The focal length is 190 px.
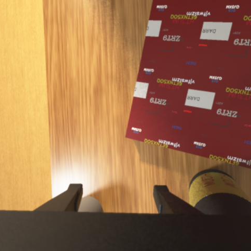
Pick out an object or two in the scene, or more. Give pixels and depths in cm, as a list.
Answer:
- book [213,81]: 19.5 cm

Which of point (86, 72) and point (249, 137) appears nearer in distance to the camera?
point (249, 137)

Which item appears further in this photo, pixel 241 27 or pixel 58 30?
pixel 58 30

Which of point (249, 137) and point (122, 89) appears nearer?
point (249, 137)

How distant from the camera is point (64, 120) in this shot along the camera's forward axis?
27.3 centimetres

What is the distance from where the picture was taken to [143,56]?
21.6cm

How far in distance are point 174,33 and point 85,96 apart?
13.5cm

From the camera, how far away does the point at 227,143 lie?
0.193 metres

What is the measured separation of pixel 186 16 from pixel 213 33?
3.2 centimetres

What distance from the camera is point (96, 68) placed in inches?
10.05

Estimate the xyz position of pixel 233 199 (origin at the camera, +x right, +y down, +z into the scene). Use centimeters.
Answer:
(7.3, 5.0, 13.3)

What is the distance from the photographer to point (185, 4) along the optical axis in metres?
0.202

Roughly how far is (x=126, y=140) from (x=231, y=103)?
123 mm

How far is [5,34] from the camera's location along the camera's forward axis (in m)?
1.497

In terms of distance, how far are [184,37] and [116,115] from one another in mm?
117

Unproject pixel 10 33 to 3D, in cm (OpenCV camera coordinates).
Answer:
(-92.5, -73.9, 148.2)

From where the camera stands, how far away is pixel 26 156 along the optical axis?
4.796 ft

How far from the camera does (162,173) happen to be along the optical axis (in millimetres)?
232
